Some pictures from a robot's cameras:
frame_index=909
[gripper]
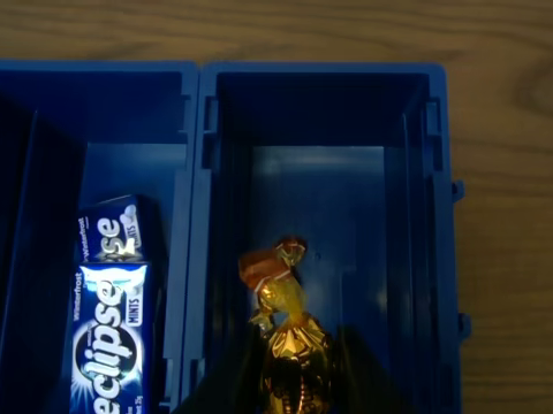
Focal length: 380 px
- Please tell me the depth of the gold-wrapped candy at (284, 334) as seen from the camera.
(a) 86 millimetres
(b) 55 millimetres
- (a)
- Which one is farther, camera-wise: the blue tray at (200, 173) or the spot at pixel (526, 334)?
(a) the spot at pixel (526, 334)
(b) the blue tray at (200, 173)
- (a)
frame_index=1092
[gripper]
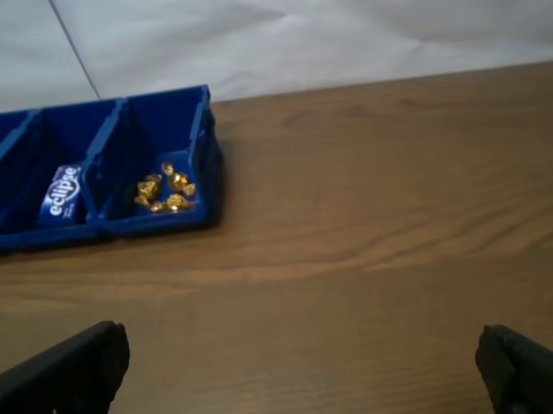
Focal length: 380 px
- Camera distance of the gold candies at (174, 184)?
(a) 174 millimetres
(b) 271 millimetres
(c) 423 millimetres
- (c)
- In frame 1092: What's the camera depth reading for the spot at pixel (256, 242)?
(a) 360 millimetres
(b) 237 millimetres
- (a)
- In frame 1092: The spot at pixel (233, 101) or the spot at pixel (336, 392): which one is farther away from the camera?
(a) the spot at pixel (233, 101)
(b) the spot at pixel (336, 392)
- (a)
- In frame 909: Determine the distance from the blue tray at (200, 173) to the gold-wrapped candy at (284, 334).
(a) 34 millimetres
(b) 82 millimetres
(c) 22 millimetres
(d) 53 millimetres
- (b)
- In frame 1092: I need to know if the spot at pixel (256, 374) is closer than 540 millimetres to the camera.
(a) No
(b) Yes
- (b)
